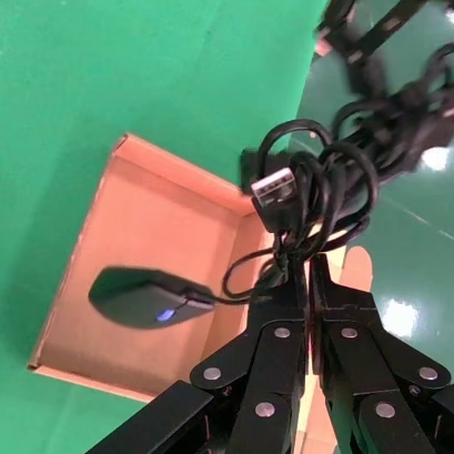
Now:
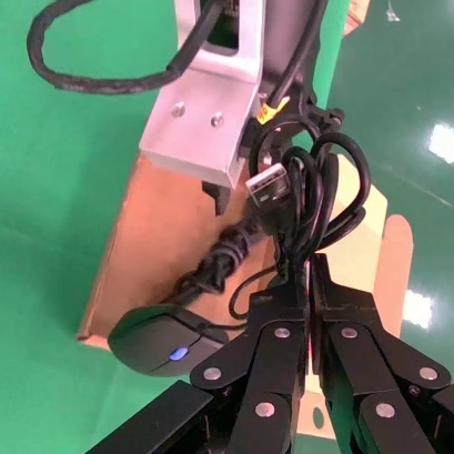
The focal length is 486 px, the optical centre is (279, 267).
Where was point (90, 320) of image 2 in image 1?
[40, 350]
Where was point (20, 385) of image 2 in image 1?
out of view
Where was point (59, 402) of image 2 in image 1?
[11, 433]
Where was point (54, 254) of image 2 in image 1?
[9, 284]
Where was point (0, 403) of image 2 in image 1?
out of view
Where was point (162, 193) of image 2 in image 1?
[123, 221]
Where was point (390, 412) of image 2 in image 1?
on the gripper
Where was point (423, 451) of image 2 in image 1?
on the gripper
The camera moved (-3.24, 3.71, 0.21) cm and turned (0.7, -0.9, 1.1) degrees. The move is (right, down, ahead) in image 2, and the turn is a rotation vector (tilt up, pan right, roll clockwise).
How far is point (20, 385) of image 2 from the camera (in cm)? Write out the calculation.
Same point in image 1: out of view, so can't triangulate
Estimated depth ≈ 40.4 cm
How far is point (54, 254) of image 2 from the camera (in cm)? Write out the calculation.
Same point in image 1: (9, 284)
Lens distortion: small
Corrected for the turn = (9, 284) rotated by (-0.7, 0.9, -1.1) degrees = (19, 295)
Disparity in y = 295 - 254 = 41 px
Pixels from centre = 295 - 267 = 28 px
Depth = (focal length × move down - pixels from centre × move ahead) / disparity = (486 × 3.71 - 28 × 0.21) / 41 = (1803.06 - 5.88) / 41 = 1797.18 / 41 = 43.8 cm
